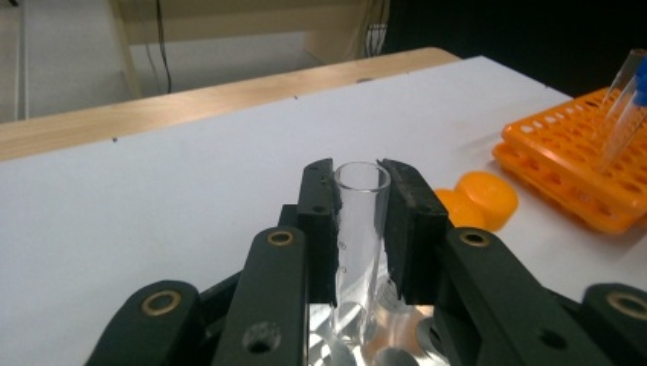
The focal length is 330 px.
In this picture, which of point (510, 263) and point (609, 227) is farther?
point (609, 227)

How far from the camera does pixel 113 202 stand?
254 mm

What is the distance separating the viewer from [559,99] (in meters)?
0.489

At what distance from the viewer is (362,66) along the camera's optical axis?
554 mm

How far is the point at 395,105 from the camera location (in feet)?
1.383

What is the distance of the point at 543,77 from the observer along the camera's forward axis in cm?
105.9

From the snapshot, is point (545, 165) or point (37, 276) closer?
point (37, 276)

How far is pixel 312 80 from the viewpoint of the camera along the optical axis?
19.46 inches

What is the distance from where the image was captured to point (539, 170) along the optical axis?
0.314m

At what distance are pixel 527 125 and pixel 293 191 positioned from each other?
23.7 cm

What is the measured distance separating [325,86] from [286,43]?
2.001 m

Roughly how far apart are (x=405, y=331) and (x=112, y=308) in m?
0.175

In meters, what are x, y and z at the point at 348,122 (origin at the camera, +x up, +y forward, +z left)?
(0.069, 0.378, -0.029)

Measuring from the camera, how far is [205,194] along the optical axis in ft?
0.891

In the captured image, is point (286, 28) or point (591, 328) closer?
point (591, 328)

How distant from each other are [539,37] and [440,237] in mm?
1267

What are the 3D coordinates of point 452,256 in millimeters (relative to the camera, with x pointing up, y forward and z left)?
(-16, 70, -27)
